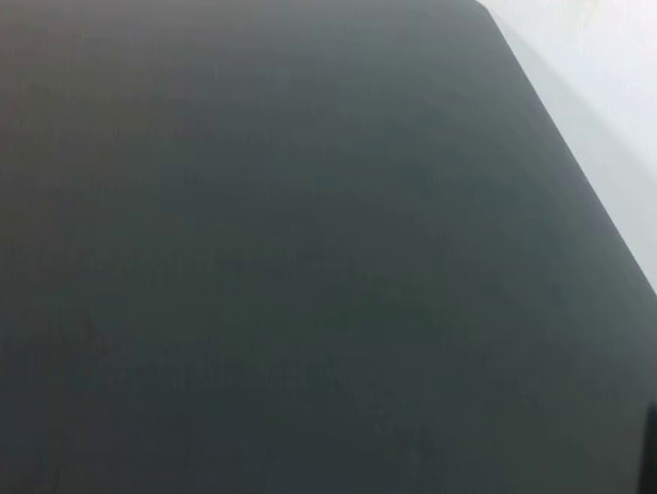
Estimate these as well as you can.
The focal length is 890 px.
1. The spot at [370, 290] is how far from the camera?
around 35.6 cm
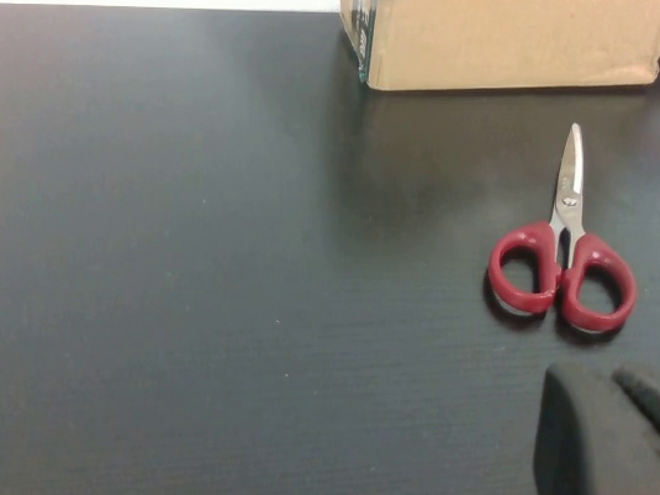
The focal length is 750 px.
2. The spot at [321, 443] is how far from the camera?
around 26.7 cm
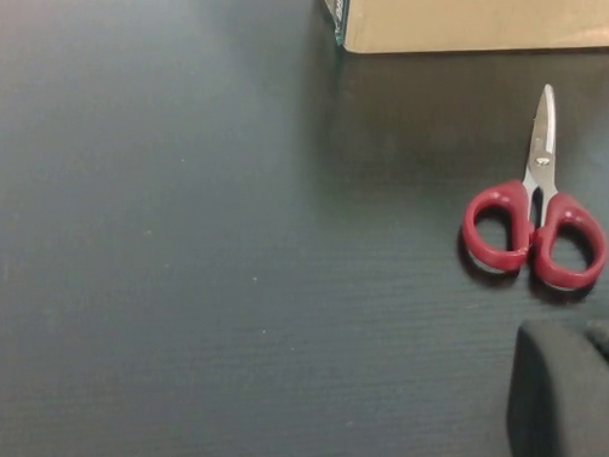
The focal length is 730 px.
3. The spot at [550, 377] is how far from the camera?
around 9.1 cm
